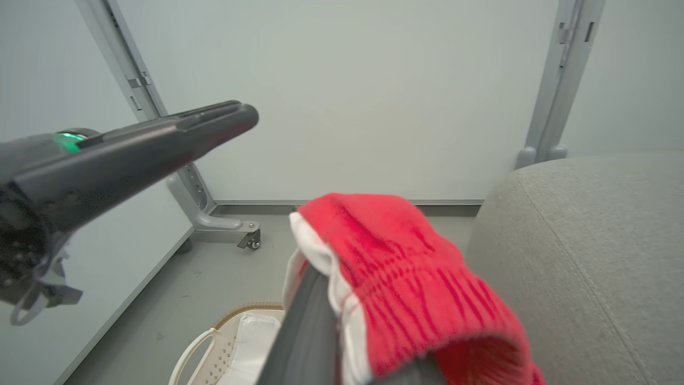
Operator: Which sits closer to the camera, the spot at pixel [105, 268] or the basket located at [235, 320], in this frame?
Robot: the basket located at [235, 320]
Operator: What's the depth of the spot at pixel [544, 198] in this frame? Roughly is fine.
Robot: 325 mm
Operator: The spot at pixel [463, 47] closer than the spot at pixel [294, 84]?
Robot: yes
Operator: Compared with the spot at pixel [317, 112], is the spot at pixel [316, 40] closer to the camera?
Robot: yes
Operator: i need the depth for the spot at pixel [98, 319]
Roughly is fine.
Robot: 528 mm
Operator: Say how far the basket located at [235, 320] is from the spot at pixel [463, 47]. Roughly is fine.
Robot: 682 mm
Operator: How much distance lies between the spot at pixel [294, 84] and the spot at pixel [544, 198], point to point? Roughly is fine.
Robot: 547 mm
